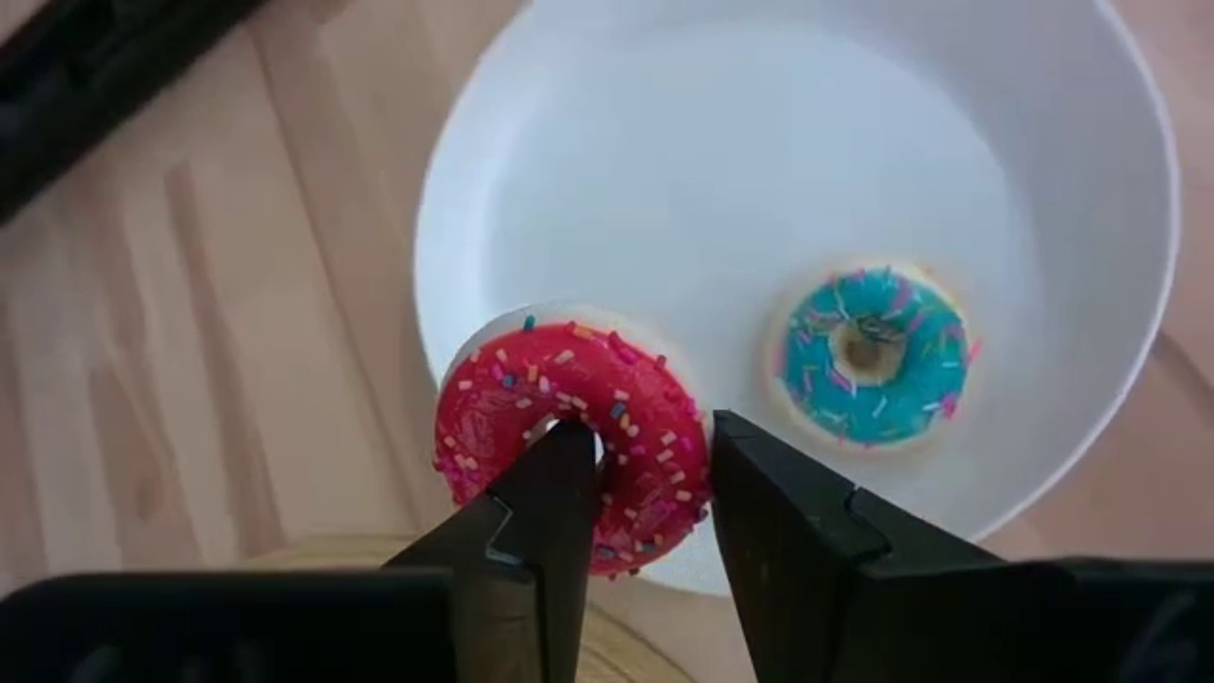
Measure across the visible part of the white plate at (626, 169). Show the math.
Actual size ≈ 19.4 cm
Edges: (414, 270), (1173, 270)
Size in pixels = 1173 - 414 = 759 px
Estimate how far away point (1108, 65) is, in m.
0.141
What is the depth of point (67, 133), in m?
0.296
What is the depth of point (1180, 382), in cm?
14.4
